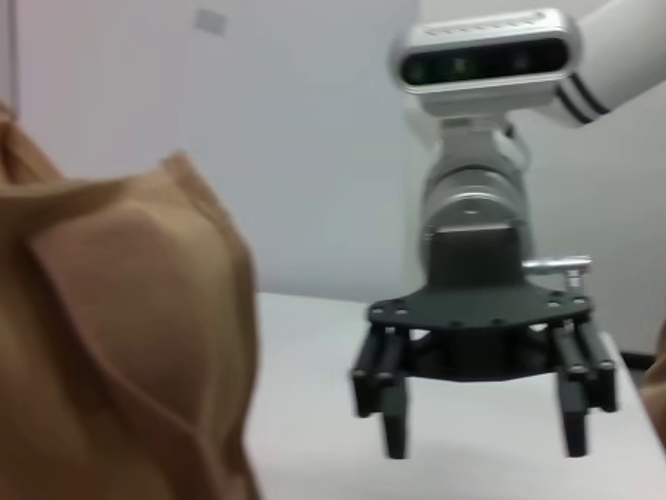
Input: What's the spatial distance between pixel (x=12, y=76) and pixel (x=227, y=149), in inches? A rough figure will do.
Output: approx 8 inches
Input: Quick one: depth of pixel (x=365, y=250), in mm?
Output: Depth: 911 millimetres.
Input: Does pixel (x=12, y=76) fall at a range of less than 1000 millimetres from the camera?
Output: yes
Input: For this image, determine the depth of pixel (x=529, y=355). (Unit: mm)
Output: It's about 397 millimetres away.
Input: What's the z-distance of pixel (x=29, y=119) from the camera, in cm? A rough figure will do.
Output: Around 89 centimetres.
